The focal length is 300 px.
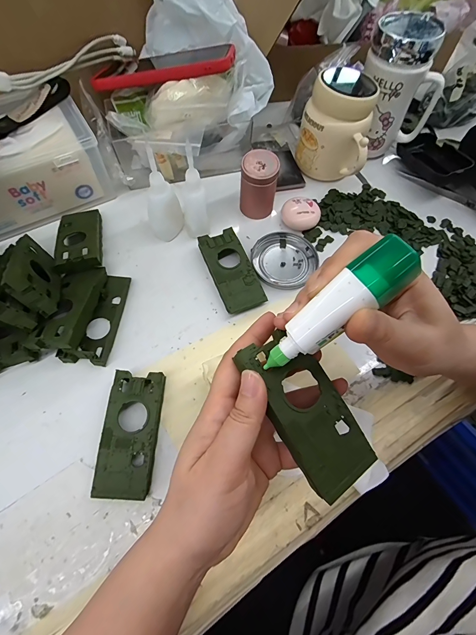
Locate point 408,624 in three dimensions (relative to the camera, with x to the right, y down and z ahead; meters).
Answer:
(0.127, 0.229, 0.223)

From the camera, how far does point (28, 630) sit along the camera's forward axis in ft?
0.719

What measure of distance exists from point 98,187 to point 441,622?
53.0 centimetres

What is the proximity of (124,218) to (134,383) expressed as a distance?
226mm

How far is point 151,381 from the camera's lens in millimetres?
280

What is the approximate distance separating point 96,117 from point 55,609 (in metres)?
0.487

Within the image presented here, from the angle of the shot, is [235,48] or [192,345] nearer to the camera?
[192,345]

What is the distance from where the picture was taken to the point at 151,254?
1.216ft

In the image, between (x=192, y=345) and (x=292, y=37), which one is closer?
(x=192, y=345)

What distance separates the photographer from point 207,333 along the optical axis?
32.4 cm

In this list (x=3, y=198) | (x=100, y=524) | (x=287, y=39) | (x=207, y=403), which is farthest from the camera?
(x=287, y=39)

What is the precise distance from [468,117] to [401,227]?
280 millimetres

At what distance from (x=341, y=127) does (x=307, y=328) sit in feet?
1.039

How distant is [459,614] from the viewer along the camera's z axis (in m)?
0.213

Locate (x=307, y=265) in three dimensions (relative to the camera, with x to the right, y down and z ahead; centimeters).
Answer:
(8.4, -6.3, 36.5)

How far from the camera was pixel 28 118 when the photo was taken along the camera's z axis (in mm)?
339

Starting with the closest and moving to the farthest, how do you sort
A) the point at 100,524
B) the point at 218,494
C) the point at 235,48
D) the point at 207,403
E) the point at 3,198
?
the point at 218,494
the point at 207,403
the point at 100,524
the point at 3,198
the point at 235,48

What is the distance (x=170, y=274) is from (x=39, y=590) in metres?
0.296

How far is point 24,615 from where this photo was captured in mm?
223

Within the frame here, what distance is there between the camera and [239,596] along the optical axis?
23.4cm

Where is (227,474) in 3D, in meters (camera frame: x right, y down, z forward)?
(-0.006, 0.084, 0.160)

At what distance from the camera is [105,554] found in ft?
0.783

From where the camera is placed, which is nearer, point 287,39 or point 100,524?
point 100,524
